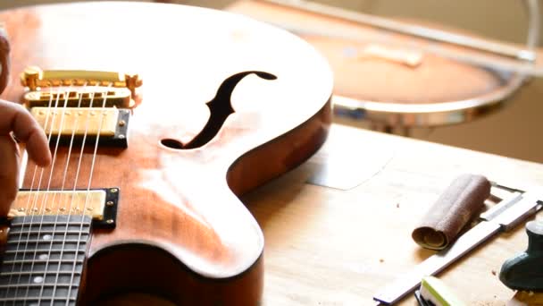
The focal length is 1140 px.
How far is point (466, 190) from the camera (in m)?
0.924
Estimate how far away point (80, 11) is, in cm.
110.5
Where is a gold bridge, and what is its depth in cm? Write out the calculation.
Pixel: (83, 88)
Edge pixels: (20, 82), (139, 86)
Apparent size = sqrt((139 - 20)**2 + (86 - 82)**2) = 119 px
Real size ~ 9.9 cm
Depth = focal length * real size / apparent size = 1140 * 9.9 / 119 = 94.8 cm
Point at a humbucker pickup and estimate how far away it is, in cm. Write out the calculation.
Pixel: (69, 204)
Edge pixels: (13, 203), (116, 205)
Apparent size = sqrt((116 - 13)**2 + (205 - 203)**2) = 103 px
Real size ~ 7.4 cm
Depth = focal length * real size / apparent size = 1140 * 7.4 / 103 = 81.9 cm
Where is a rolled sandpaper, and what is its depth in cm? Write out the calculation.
Pixel: (452, 211)
Edge pixels: (421, 245), (484, 177)
Apparent size = sqrt((484 - 421)**2 + (245 - 177)**2) = 93 px
Real size ~ 7.3 cm
Depth = focal length * real size / apparent size = 1140 * 7.3 / 93 = 89.5 cm
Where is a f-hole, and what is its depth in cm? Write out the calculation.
Pixel: (216, 112)
Edge pixels: (181, 148), (255, 71)
Apparent size = sqrt((255 - 181)**2 + (148 - 71)**2) = 107 px
Real size ~ 9.0 cm
Depth = focal length * real size / apparent size = 1140 * 9.0 / 107 = 95.9 cm
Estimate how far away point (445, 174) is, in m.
0.979
